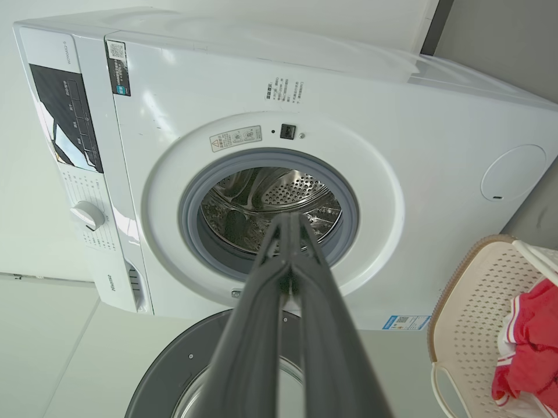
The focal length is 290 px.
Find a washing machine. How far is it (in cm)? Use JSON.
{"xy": [225, 122], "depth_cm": 42.1}
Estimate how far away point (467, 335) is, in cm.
55.4
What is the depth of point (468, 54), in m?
0.736
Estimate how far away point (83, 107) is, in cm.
39.5
